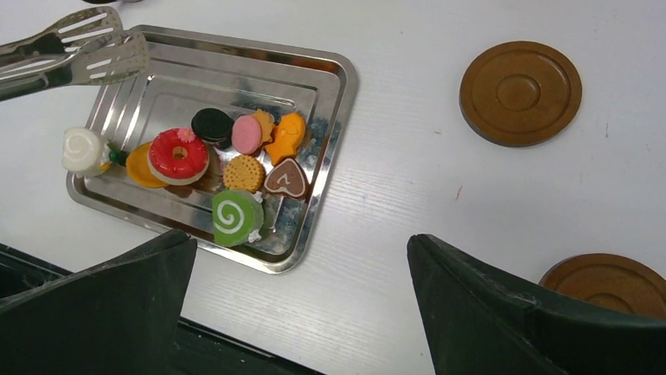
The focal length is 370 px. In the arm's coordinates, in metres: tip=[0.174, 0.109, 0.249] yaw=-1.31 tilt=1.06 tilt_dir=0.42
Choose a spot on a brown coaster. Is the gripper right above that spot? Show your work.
Brown coaster: at (521, 81)
Where the gripper would land: (368, 244)
Error right in the image ≈ 0.156 m
Error up in the image ≈ 0.161 m
Image right, in the arm's axes = (cos(yaw), sin(yaw)) = (cos(-1.31), sin(-1.31)) = (0.258, -0.966)
Image up, in the arm's axes = (-sin(yaw), cos(yaw)) = (0.966, 0.258)
Move = error right × image right + error up × image up = 0.156 × (0.258, -0.966) + 0.161 × (0.966, 0.258) = (0.196, -0.109) m
New position = tip + move = (0.174, 0.109) + (0.196, -0.109) = (0.370, 0.000) m
Length of the move = √(0.196² + (-0.109)²) = 0.224 m
Lined up (within 0.02 m)? 0.224 ≥ 0.02, so no
